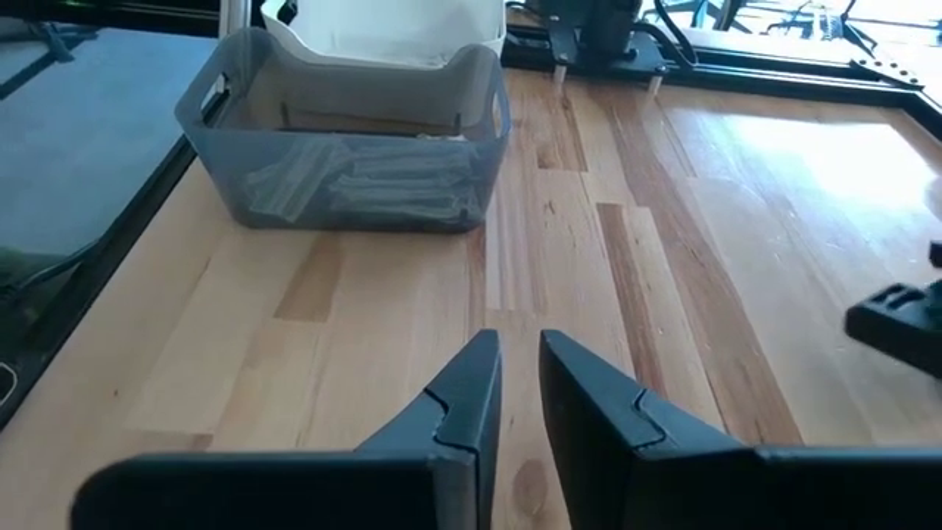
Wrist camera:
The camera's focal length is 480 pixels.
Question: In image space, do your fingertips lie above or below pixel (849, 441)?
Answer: Above.

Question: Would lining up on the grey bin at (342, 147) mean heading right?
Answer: no

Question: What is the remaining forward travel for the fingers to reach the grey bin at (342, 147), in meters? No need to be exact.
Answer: 0.19 m.

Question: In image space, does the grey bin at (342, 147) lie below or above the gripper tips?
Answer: Above.

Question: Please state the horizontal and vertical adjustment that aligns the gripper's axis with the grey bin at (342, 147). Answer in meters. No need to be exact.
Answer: Left by 0.09 m, then up by 0.02 m.

